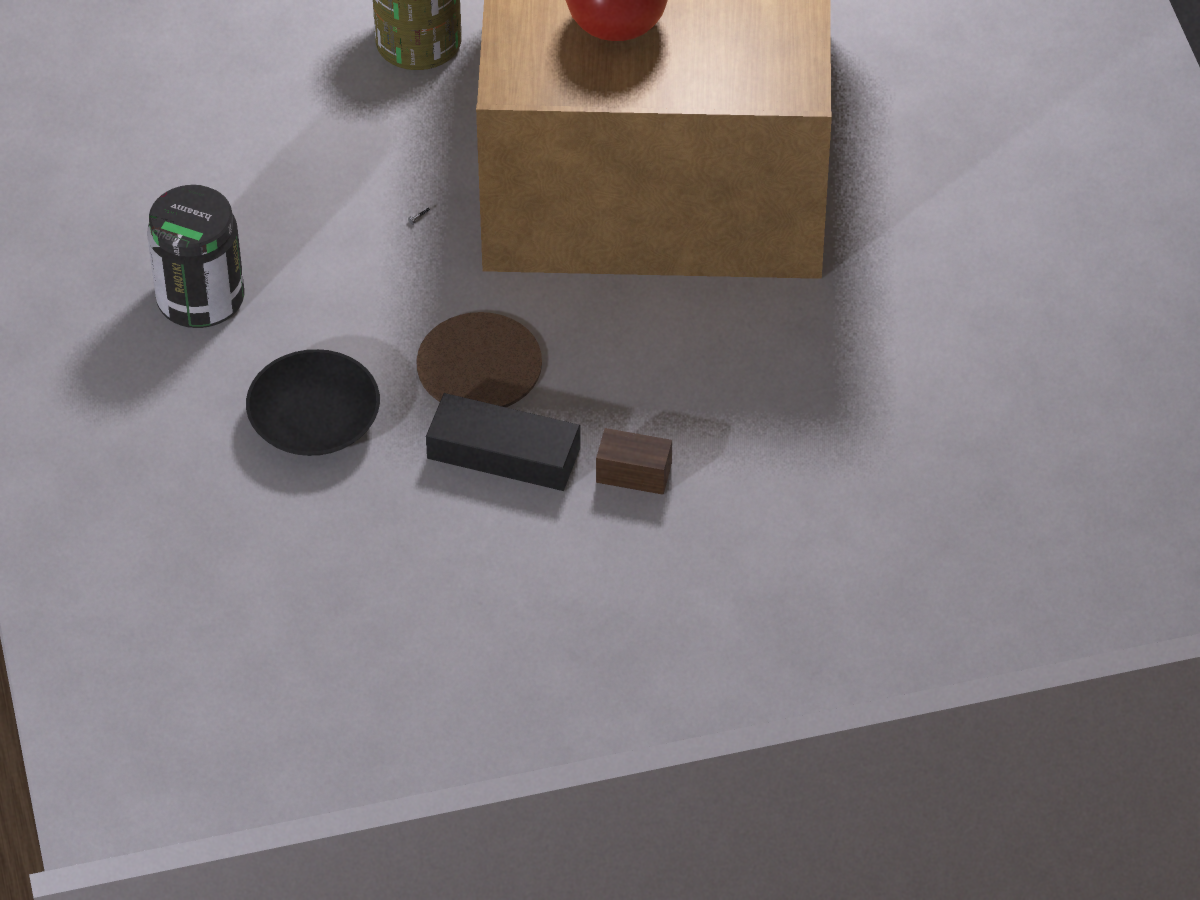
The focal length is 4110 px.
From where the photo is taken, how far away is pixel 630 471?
326.9cm

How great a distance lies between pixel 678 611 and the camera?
10.542 feet

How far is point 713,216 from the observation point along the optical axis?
11.034 feet

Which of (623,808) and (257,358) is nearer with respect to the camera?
(623,808)

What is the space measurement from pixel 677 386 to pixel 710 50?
0.275 meters

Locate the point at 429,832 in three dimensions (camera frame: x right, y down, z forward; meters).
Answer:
(-0.123, 0.277, 2.968)

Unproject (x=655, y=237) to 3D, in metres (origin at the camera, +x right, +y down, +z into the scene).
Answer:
(0.046, -0.175, 3.386)

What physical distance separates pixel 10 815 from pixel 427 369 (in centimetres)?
87.4

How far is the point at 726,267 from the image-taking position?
3.414m

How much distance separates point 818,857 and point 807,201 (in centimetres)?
55.7

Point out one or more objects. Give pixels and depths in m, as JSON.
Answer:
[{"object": "bowl", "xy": [312, 402], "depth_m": 3.337}, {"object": "jar", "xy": [195, 256], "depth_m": 3.319}]

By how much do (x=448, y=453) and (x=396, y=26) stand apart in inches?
17.15

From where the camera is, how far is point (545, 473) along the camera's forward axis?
327.3 centimetres

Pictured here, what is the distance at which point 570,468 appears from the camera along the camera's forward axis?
3290 mm

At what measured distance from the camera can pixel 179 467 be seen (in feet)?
10.832

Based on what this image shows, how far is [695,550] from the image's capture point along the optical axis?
3.250m

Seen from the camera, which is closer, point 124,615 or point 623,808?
point 623,808
